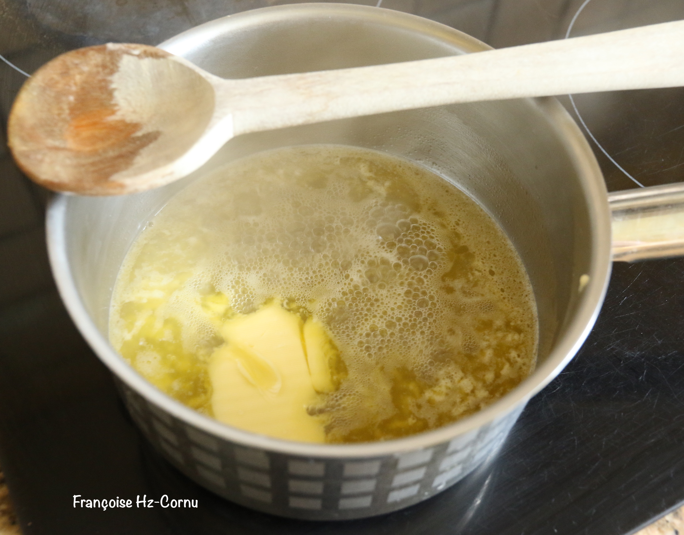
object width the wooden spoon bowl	43mm.
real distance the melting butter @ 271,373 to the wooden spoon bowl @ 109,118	92mm.
